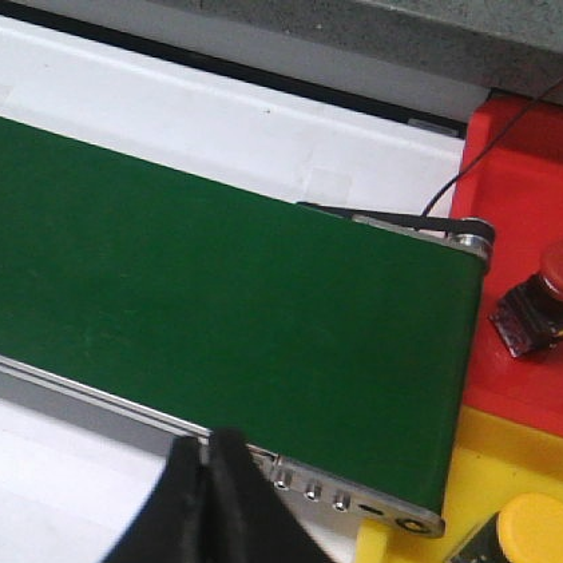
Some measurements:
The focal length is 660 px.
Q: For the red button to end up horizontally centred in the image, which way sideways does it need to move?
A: Left.
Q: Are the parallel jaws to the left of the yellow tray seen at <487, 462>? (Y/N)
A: Y.
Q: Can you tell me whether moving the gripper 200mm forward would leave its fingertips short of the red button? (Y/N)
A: Y.
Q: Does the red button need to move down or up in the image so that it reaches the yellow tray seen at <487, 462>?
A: Down.
